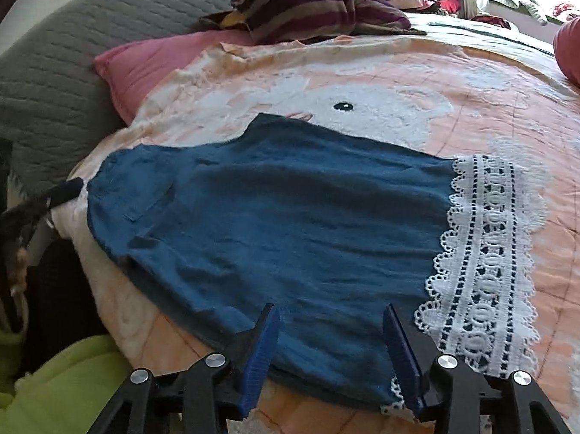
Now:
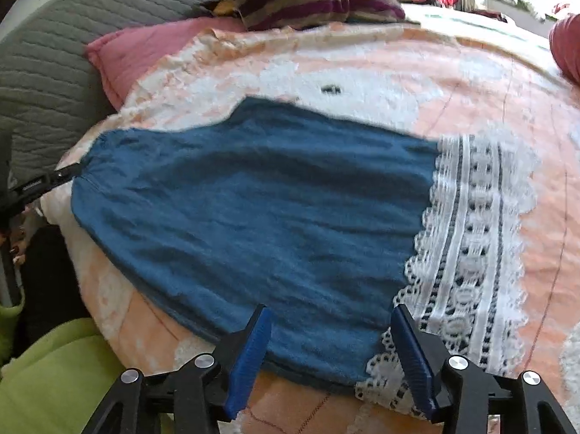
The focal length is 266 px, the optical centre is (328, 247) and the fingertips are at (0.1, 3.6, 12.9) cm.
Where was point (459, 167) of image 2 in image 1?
[474, 189]
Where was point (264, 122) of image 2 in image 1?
[280, 142]
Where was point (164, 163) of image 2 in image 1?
[180, 181]
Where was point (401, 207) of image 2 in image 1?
[421, 229]
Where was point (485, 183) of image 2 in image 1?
[499, 204]
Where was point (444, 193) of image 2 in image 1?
[461, 215]
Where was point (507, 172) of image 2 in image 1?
[519, 192]
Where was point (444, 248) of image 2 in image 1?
[462, 267]
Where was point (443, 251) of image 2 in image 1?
[461, 269]
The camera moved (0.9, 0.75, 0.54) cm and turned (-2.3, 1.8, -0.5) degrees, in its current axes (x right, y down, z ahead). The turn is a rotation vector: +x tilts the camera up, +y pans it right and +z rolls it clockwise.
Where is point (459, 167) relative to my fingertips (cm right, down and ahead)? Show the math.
Same point in image 1: (474, 189)
Lens distortion: too large to triangulate
Estimated depth ≈ 16.9 cm
Right of the camera ≈ 9.5 cm
Down from the camera ≈ -5.8 cm
From the fingertips = (right, down, depth) − fingertips = (9.5, -5.8, 16.9) − (0.1, 3.6, 12.9) = (9.4, -9.4, 4.0) cm
Is that point where the fingertips would close? no
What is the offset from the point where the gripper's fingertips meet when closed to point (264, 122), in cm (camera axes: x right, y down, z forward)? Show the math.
Same point in image 1: (280, 142)
Lens distortion: too large to triangulate
Estimated depth ≈ 25.0 cm
Right of the camera ≈ -6.7 cm
Down from the camera ≈ -13.1 cm
From the fingertips = (right, down, depth) − fingertips = (-6.7, -13.1, 25.0) − (0.1, 3.6, 12.9) = (-6.8, -16.7, 12.1) cm
Is that point where the fingertips would close? no
